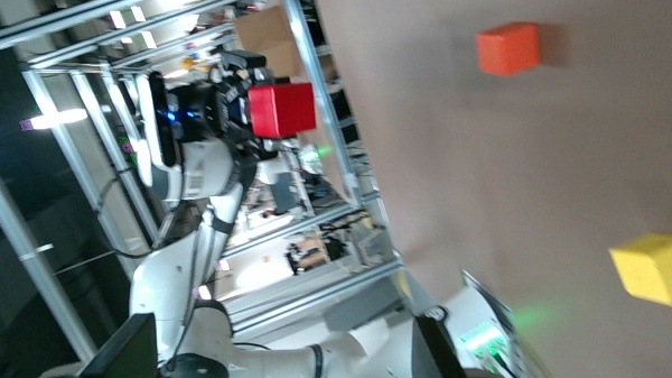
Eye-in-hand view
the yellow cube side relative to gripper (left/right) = right
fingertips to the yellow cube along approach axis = 0.242 m
